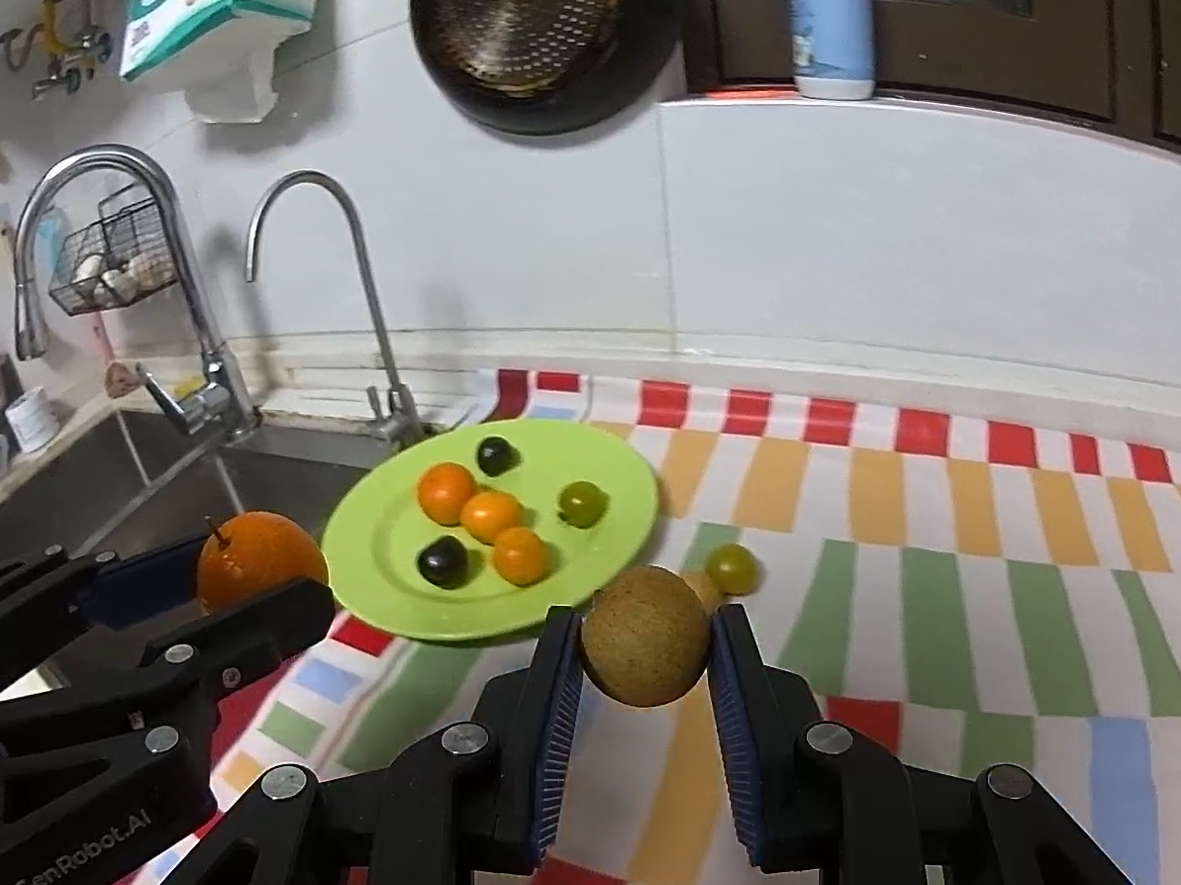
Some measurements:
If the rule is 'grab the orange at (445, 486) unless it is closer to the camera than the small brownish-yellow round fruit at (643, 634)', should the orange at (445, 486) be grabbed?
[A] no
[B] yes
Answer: B
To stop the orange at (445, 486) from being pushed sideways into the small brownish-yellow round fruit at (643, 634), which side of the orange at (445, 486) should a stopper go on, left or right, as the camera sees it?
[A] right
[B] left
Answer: A
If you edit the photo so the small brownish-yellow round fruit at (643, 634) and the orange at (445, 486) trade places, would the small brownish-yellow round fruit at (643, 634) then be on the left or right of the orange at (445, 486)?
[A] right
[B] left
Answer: B
